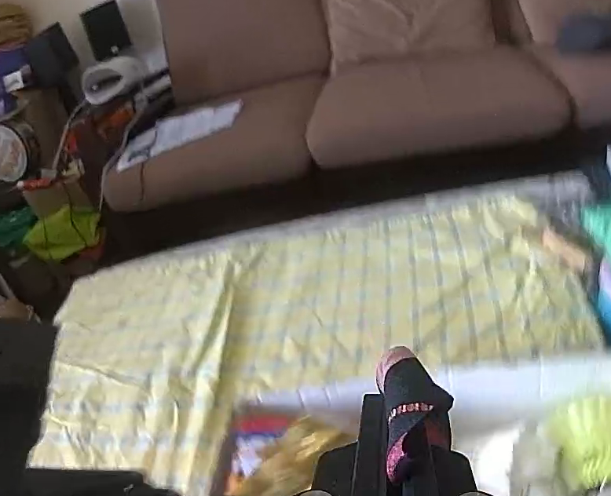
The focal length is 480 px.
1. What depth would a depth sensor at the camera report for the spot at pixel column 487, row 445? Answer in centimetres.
29.3 cm from the camera.
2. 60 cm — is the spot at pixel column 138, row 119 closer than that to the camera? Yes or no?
no
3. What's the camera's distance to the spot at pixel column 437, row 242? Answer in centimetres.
The camera is 58.4 cm from the spot at pixel column 437, row 242.
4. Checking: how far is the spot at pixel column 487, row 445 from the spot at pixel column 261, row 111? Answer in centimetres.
Around 118.4 cm.
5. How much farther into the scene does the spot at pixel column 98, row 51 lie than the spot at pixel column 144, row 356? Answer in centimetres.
About 114.1 cm.
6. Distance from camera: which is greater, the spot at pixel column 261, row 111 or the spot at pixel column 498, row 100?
The spot at pixel column 261, row 111, by depth.
